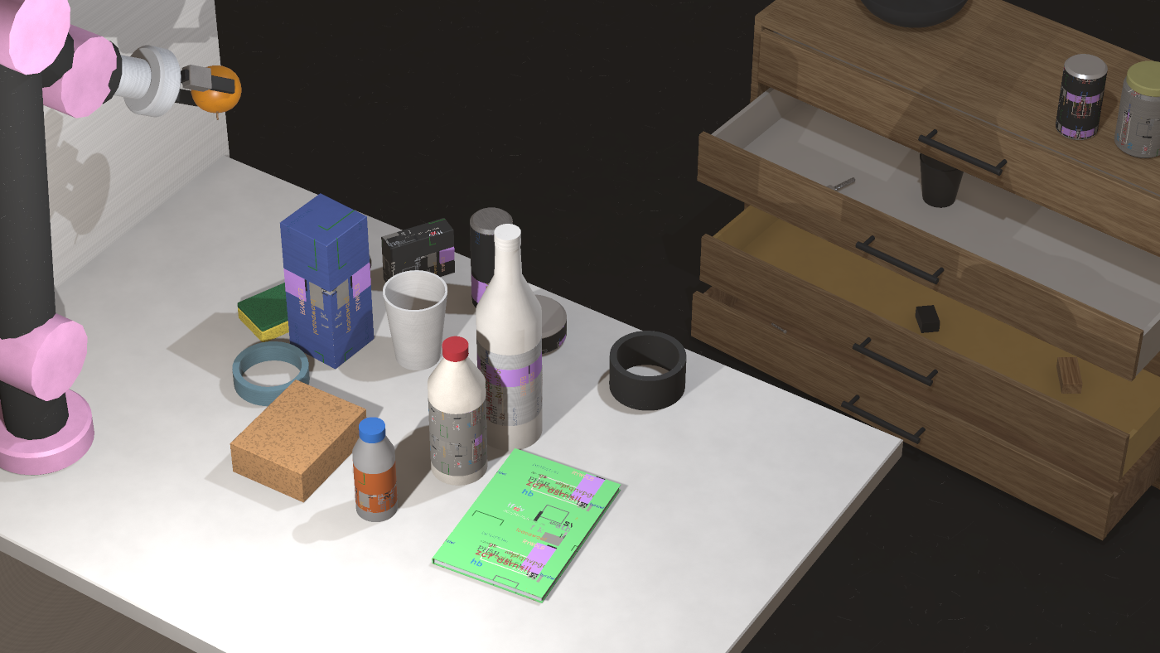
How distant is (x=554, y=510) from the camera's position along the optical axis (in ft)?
10.229

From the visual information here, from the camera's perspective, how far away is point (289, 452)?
3137mm

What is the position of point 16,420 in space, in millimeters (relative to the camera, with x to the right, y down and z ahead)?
(-657, 110, 3152)

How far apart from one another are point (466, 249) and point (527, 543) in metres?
1.879

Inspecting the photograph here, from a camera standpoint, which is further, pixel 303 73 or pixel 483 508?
pixel 303 73

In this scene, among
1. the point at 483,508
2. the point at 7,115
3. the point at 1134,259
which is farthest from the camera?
the point at 1134,259

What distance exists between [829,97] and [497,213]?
122.6cm

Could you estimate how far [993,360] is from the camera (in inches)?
176.50

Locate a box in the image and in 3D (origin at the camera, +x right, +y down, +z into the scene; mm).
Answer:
(297, 441), at (-329, 134, 3151)

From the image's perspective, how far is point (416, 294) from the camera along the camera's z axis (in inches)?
130.62

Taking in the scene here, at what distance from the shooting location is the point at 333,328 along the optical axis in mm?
3277

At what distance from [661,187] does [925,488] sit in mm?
911

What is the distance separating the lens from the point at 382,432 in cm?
304.6

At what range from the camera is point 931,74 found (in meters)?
4.332

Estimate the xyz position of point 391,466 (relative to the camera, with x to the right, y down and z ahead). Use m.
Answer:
(-0.214, 0.159, 3.074)

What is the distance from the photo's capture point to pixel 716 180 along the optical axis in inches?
175.36

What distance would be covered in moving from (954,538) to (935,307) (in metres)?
0.442

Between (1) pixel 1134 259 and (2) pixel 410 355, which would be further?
(1) pixel 1134 259
